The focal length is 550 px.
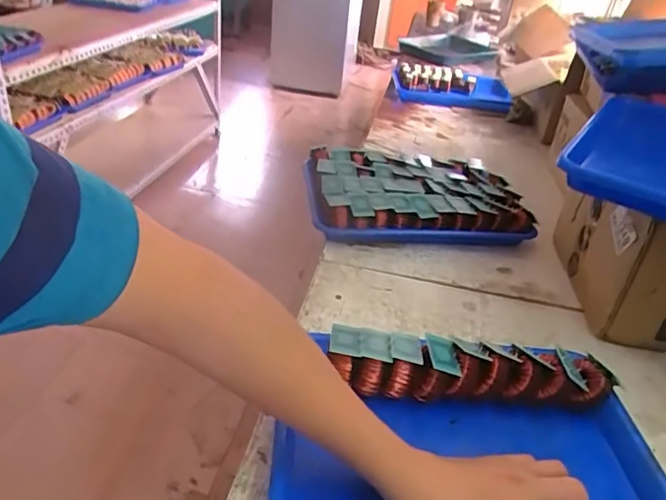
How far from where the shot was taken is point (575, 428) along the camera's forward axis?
0.501 m

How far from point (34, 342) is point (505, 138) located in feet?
4.528

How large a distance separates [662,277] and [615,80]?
1.381ft

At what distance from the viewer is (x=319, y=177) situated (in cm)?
85.0

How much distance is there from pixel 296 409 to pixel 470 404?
21.5 cm

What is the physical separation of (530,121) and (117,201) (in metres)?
1.335

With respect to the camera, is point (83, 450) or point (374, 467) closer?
point (374, 467)

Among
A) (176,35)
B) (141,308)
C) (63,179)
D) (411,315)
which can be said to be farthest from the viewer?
(176,35)

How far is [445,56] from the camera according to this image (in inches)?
78.64

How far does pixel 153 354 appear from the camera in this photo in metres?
1.523

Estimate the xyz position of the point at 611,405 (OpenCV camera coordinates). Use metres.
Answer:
(0.263, 0.147, 0.514)

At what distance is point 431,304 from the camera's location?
67.6 centimetres

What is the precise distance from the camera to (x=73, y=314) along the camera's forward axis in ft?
1.031

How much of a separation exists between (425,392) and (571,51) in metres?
1.281

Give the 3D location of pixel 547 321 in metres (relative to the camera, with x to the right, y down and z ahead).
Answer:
(0.266, 0.089, 0.677)

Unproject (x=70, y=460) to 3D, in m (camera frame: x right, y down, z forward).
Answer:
(-0.613, 0.490, 1.281)

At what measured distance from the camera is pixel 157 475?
4.166 feet

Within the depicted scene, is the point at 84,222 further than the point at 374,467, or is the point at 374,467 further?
the point at 374,467

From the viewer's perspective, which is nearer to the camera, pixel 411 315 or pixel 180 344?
pixel 180 344

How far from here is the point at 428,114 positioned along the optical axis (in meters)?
1.381

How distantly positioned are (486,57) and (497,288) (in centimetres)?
172.6

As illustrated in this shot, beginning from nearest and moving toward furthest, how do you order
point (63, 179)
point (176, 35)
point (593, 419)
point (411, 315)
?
point (63, 179) < point (593, 419) < point (411, 315) < point (176, 35)

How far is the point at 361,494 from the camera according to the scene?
43.8 centimetres
